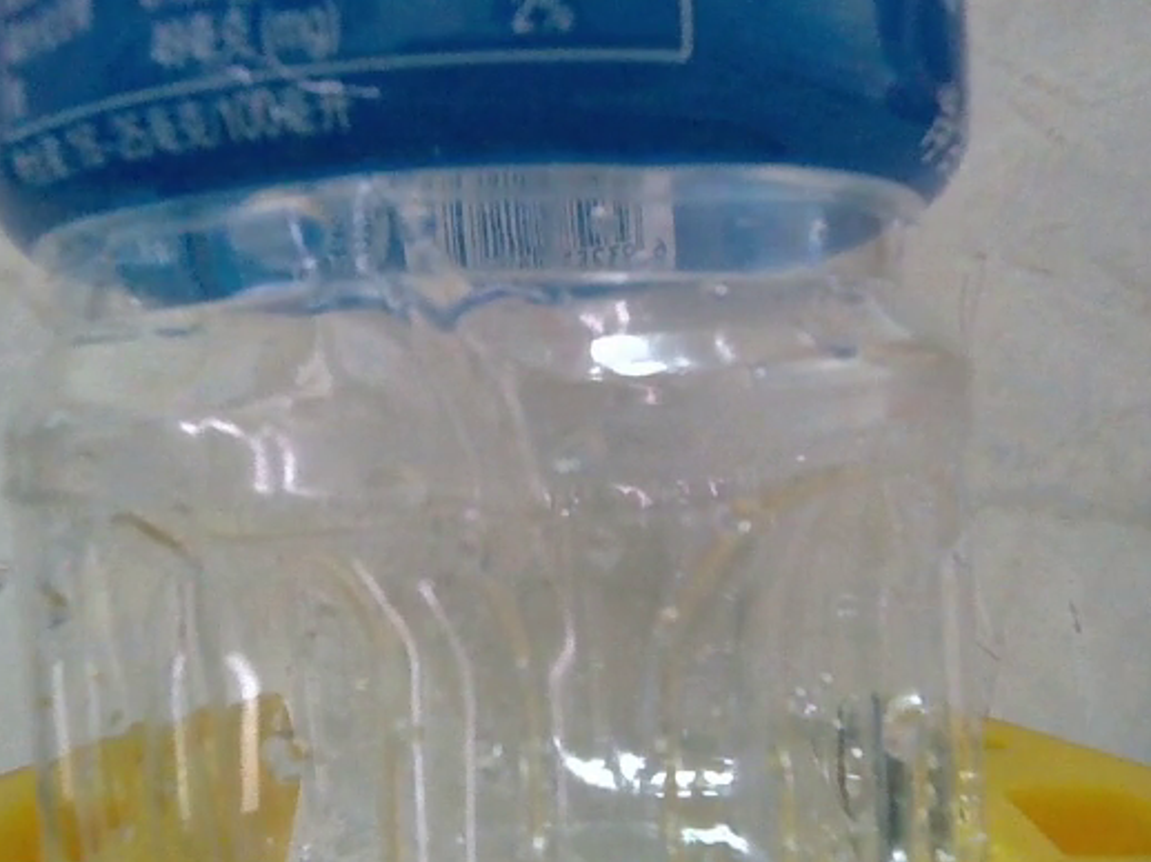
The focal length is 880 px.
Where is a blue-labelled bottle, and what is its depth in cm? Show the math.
Location: (487, 438)
Edge pixels: (19, 421), (965, 397)
Apparent span = √((965 − 19)² + (421 − 397)²) = 946 px
Physical span ≈ 16.4 cm
Distance from the camera = focal length × physical span / apparent span = 880 × 16.4 / 946 = 15.3 cm
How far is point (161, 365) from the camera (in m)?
0.157
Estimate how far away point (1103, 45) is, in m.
0.144
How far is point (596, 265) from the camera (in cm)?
15.4
